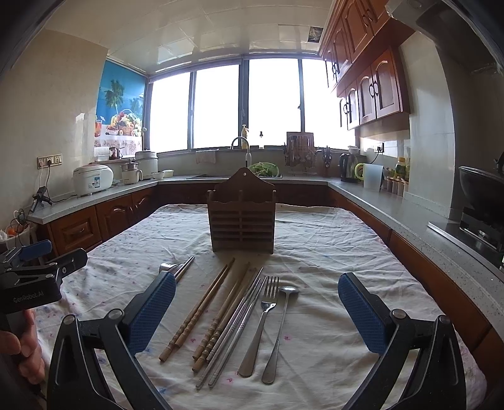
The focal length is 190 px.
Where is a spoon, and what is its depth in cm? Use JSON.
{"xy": [279, 331], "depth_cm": 21.5}
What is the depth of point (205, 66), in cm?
182.5
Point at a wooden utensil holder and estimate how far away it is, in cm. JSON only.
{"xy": [242, 214], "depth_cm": 41.1}
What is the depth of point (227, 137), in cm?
209.7
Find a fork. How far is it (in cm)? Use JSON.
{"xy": [263, 319], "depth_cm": 23.7}
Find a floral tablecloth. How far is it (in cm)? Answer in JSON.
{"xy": [331, 240], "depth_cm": 48.0}
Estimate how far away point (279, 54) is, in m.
1.683
